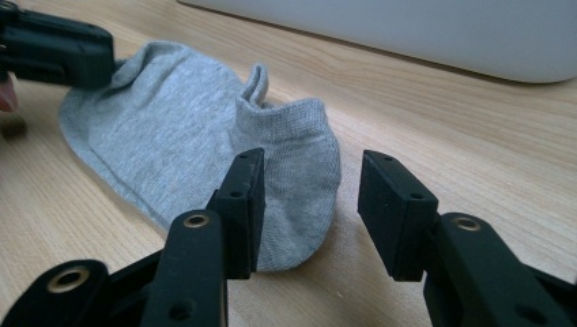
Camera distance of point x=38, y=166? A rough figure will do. 17 cm
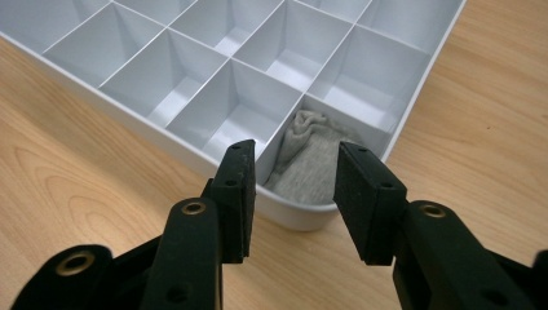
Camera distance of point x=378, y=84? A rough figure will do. 25 cm
